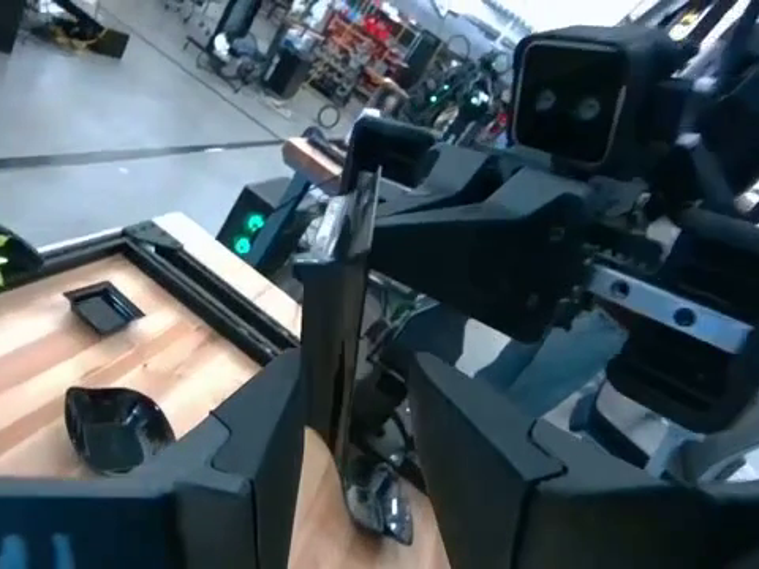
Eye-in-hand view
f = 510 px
For the glossy black round mini plate at (120, 433) to be centred across the width of the image, it must move to the right.
The way the square black dish at (106, 310) must go, vertically in the frame, to land at the glossy black round mini plate at (120, 433) is down.
The direction the square black dish at (106, 310) must move sideways to be horizontally centred in the image is right.
